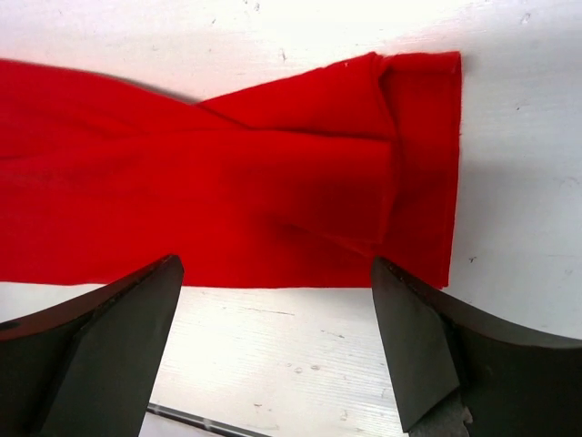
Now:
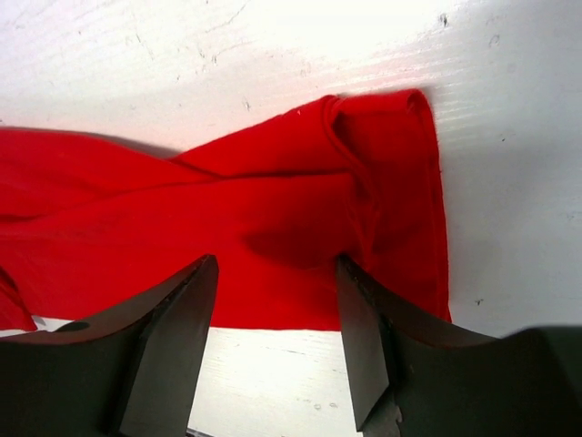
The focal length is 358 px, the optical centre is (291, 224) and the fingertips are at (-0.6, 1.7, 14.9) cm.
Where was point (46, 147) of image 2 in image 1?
[44, 82]
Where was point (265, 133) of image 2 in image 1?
[304, 85]
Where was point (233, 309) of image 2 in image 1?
[228, 267]
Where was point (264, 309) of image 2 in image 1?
[262, 267]
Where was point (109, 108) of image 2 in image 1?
[126, 47]
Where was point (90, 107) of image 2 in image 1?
[103, 44]
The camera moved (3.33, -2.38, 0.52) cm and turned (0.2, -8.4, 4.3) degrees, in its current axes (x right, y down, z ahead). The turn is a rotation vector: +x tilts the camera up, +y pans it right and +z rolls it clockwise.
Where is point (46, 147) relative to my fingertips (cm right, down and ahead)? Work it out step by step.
Match in image 1: (44, 82)
Lens distortion: small
With the camera's turn undone = (44, 82) rotated by (-0.2, 8.4, -4.3) degrees = (106, 111)
Parallax in x = 106 - 46 = 60 px
Pixels from centre = 106 - 291 = -185 px
Depth = (focal length * move right - pixels from centre * move ahead) / parallax = (358 * 3.33 - (-185) * 0.52) / 60 = (1192.14 - (-96.2)) / 60 = 1288.34 / 60 = 21.5 cm
Right of the camera ≈ -14.9 cm
Down from the camera ≈ -4.7 cm
Offset = (right, down, depth) - fingertips = (-14.9, -4.7, 21.5) - (-0.6, 1.7, 14.9) = (-14.3, -6.4, 6.6) cm
Between the fingers? no
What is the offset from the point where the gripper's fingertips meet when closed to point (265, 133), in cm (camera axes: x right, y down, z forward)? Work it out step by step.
Match in image 1: (304, 85)
Lens distortion: small
With the camera's turn undone = (304, 85) rotated by (-0.2, 8.4, -4.3) degrees = (346, 82)
Parallax in x = 346 - 265 = 81 px
Pixels from centre = 346 - 291 = 55 px
Depth = (focal length * move right - pixels from centre * move ahead) / parallax = (358 * 3.33 - 55 * 0.52) / 81 = (1192.14 - 28.6) / 81 = 1163.54 / 81 = 14.4 cm
Right of the camera = (x - centre x) * depth / focal length = (265 - 291) * 14.4 / 358 = -1.0 cm
Down from the camera = (y - centre y) * depth / focal length = (133 - 224) * 14.4 / 358 = -3.7 cm
Offset = (right, down, depth) - fingertips = (-1.0, -3.7, 14.4) - (-0.6, 1.7, 14.9) = (-0.4, -5.4, -0.5) cm
Between the fingers? no
